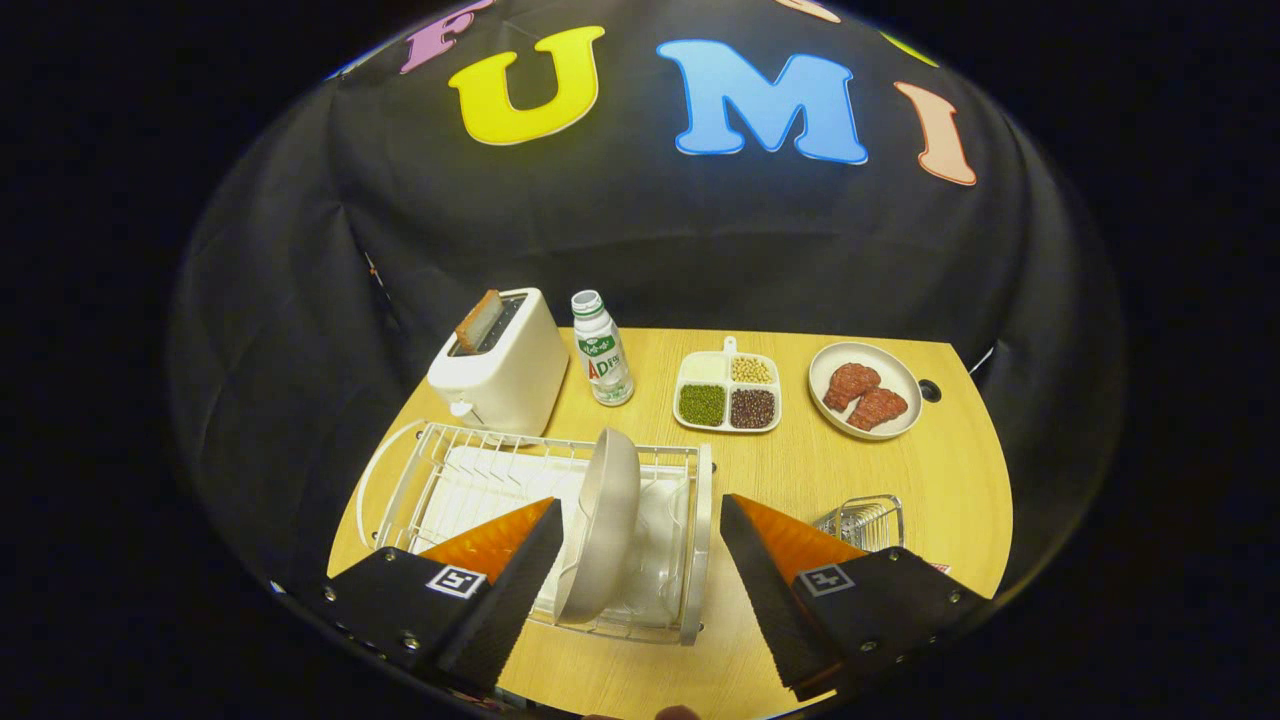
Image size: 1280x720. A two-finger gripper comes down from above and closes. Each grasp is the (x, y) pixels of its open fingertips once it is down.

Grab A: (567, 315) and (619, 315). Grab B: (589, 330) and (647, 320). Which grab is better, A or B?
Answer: A

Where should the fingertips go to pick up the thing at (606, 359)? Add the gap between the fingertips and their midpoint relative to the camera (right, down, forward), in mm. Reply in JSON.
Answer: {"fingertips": [[568, 325], [617, 314]], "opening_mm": 64, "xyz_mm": [-71, -77, 404]}

